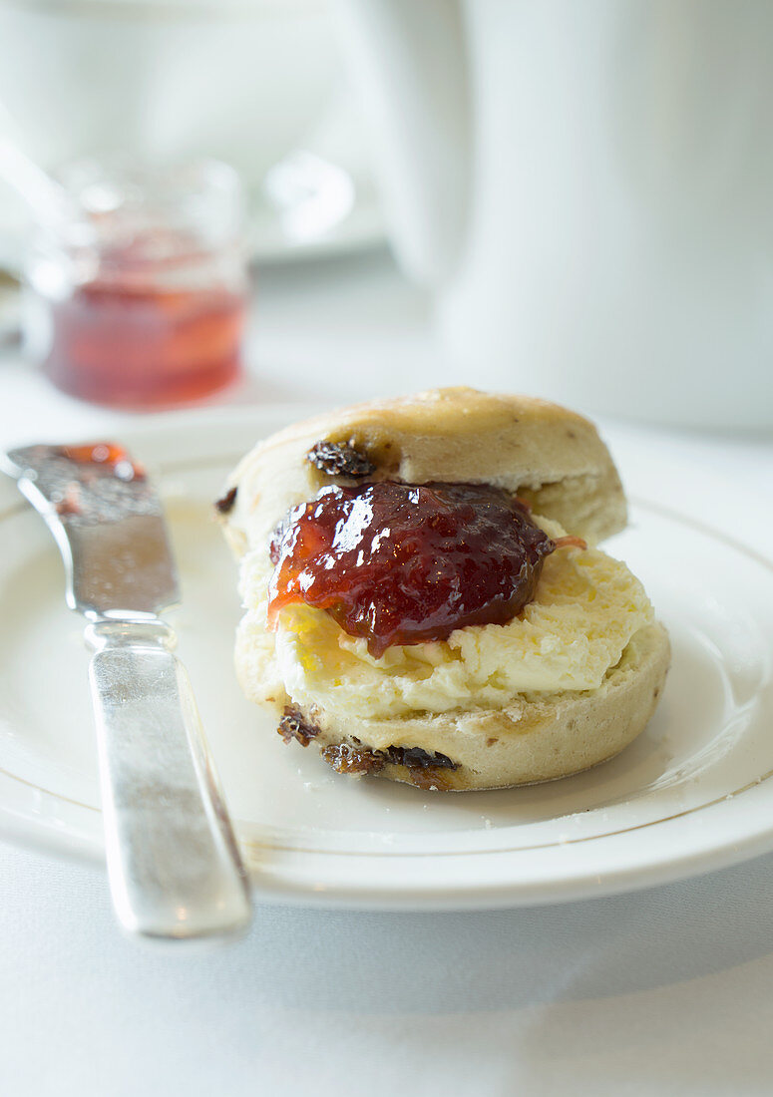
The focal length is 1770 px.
what depth is the knife handle at (161,791) at
I need it in inches.

Estimated at 9.6 in.

i need the depth for the scone at (441,591)
I need it in inches.

Estimated at 10.7 in.

What would you say the width of the scone at (441,591) is? I need it in inches.

2.6 in or so.

The glass jam jar at (141,283): how wide? I need it in inches.

Probably around 2.1 in.

